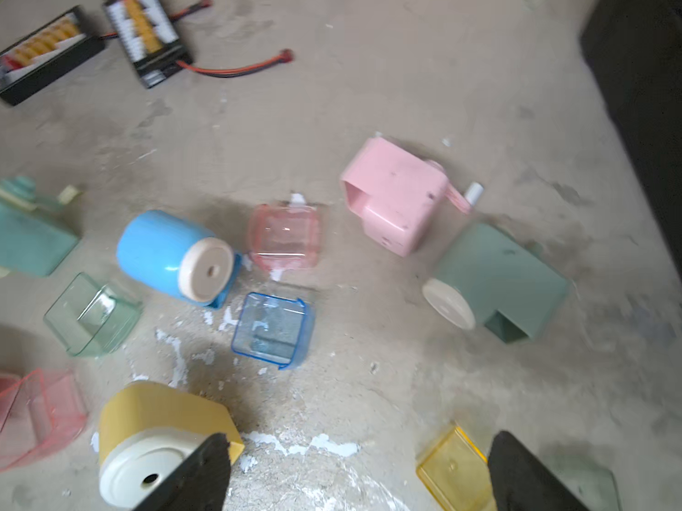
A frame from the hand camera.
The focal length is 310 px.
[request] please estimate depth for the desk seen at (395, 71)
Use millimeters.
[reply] 354 mm
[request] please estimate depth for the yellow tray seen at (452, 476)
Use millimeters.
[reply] 242 mm
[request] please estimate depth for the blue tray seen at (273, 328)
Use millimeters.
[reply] 288 mm
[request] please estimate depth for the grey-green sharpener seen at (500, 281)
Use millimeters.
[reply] 220 mm
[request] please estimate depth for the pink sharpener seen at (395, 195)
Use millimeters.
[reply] 249 mm
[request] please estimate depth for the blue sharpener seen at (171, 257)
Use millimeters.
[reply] 224 mm
